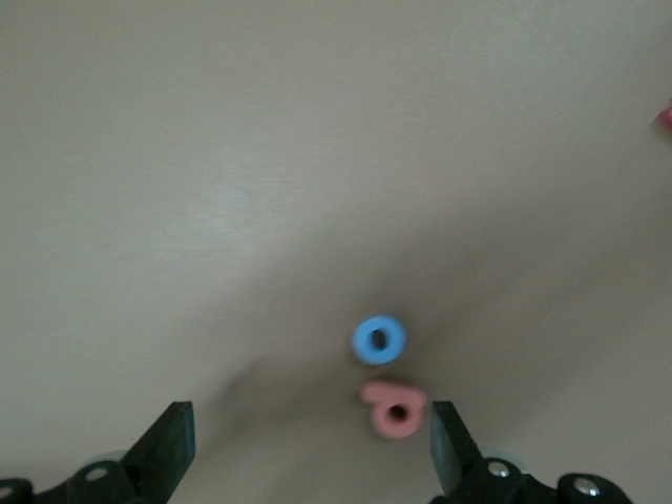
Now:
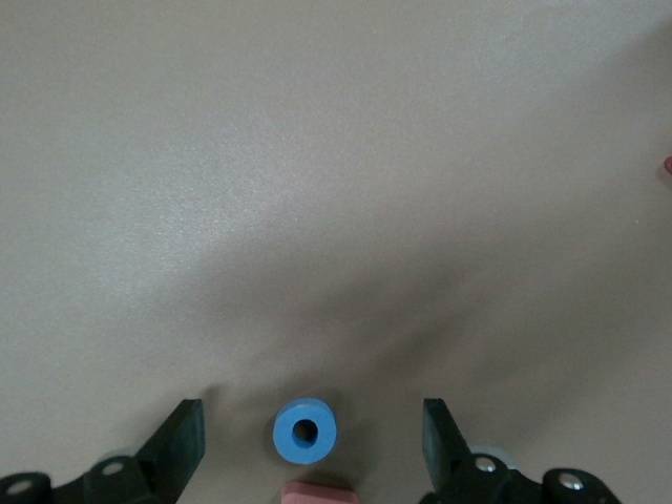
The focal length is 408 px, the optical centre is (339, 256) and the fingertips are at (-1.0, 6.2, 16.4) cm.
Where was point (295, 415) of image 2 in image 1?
[367, 327]
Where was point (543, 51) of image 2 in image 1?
[552, 32]
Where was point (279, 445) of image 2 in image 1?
[360, 352]
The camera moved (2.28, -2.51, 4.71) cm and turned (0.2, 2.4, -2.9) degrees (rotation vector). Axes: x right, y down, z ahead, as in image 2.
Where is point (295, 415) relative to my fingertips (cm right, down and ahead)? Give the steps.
Same point in image 1: (367, 327)
Lens distortion: small
With the camera's turn undone = (367, 327) rotated by (-0.2, -2.4, 2.9) degrees = (346, 329)
Disparity in y = 329 − 415 = -86 px
Pixels from centre = 329 − 256 = 73 px
Depth = (focal length × move down − pixels from centre × move ahead) / disparity = (408 × (-2.51) − 73 × 4.71) / (-86) = (-1024.08 − 343.83) / (-86) = -1367.91 / (-86) = 15.9 cm
Right of the camera = (x − centre x) × depth / focal length = (295 − 339) × 15.9 / 408 = -1.7 cm
Down from the camera = (y − centre y) × depth / focal length = (415 − 256) × 15.9 / 408 = 6.2 cm
Offset = (right, down, depth) − fingertips = (-1.7, 6.2, 15.9) − (-1.0, 6.2, 16.4) = (-0.7, 0.0, -0.5) cm
Between the fingers? yes
